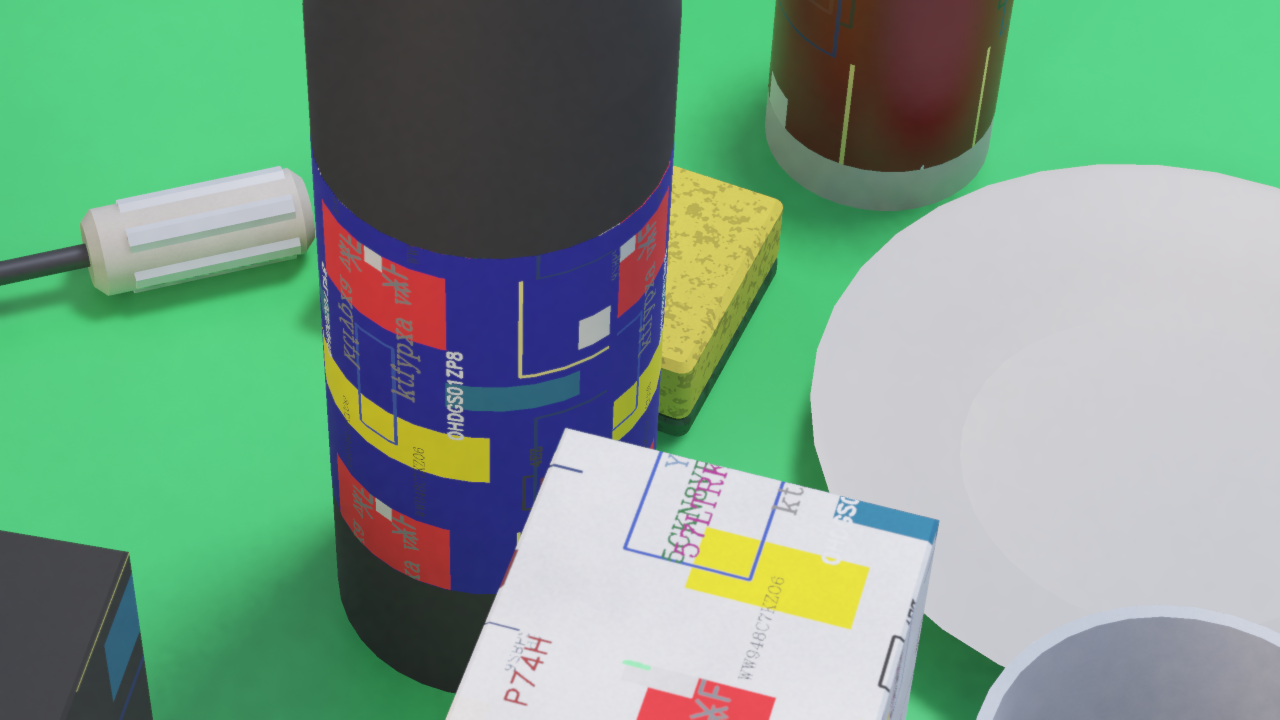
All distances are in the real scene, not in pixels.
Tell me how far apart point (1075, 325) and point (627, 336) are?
0.195 m

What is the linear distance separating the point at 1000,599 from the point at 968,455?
5.1 centimetres

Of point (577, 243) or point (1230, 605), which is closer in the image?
point (577, 243)

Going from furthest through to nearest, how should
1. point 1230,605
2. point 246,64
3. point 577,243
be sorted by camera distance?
1. point 246,64
2. point 1230,605
3. point 577,243

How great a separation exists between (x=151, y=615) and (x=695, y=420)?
148 mm

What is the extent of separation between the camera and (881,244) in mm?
831

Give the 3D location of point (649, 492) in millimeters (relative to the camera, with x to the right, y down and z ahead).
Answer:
(2, 23, 527)

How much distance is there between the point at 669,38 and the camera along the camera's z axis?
1.986 ft

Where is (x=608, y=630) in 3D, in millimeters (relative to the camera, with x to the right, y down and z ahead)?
(-5, 45, 507)

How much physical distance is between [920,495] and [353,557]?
14.4 centimetres

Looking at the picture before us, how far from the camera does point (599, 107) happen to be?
0.593m

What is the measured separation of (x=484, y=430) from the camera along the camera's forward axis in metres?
0.654

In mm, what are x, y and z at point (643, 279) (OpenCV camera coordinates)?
(1, -17, 646)

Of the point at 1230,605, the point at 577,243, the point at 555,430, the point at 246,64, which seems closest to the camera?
the point at 577,243

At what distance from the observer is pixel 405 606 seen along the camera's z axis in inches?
27.91

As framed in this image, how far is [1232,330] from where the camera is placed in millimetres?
808

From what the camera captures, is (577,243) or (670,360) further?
(670,360)

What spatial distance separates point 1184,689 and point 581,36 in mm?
185

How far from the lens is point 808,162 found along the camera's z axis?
837mm

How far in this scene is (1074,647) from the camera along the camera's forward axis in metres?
0.618

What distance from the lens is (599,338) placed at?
2.114ft

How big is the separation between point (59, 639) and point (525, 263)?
11.9 centimetres
